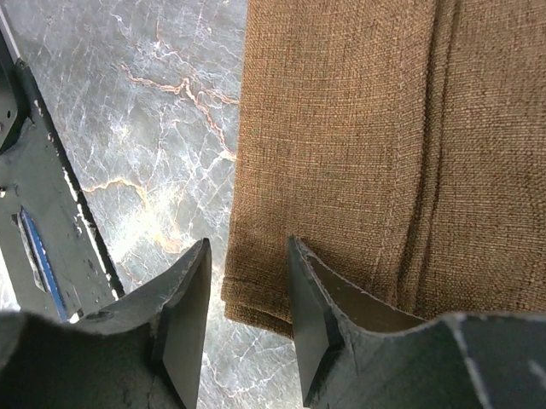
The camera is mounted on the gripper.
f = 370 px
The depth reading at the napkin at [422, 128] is 123 millimetres.
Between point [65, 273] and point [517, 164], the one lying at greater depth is point [65, 273].
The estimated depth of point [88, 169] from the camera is 240 millimetres.
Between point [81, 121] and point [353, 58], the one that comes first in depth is point [353, 58].
